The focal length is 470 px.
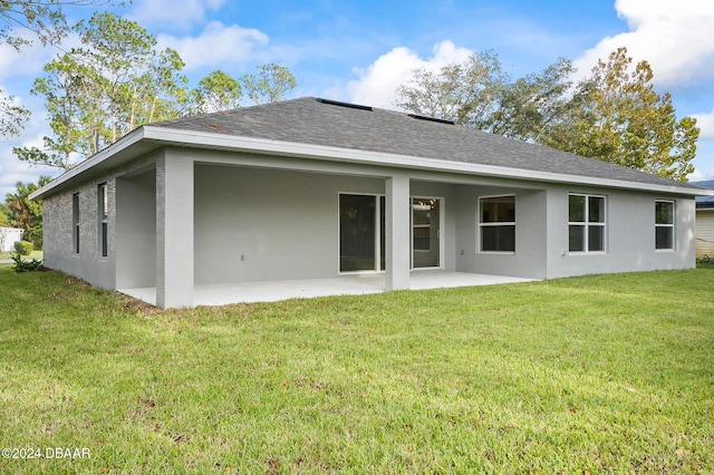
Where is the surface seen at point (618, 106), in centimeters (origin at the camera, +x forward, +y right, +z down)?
(2305, 1291, -647)

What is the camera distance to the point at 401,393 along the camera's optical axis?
11.3ft

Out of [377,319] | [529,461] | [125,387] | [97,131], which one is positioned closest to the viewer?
[529,461]

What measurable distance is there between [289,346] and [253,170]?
19.8 feet

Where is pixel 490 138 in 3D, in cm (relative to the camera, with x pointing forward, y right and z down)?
(1368, 390, -289)

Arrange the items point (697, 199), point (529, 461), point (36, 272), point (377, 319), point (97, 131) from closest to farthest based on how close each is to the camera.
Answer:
point (529, 461) → point (377, 319) → point (36, 272) → point (697, 199) → point (97, 131)

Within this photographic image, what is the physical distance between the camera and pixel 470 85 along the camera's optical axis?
28.0m

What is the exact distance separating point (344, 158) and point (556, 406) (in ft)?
18.5

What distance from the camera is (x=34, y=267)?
14.3 metres

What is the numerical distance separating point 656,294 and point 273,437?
811 centimetres

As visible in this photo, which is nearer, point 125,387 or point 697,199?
point 125,387

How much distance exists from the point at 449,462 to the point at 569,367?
82.5 inches

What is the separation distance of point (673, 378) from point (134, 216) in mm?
8816

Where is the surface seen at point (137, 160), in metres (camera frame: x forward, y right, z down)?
(7.77, -3.65, -1.29)

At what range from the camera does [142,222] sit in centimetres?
918

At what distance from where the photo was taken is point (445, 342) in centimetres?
490

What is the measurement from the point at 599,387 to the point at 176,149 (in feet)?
19.6

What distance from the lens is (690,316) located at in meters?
6.33

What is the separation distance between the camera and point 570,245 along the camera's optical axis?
38.2ft

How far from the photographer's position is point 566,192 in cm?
1145

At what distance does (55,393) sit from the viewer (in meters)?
3.46

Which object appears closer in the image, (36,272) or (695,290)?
(695,290)

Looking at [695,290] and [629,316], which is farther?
[695,290]
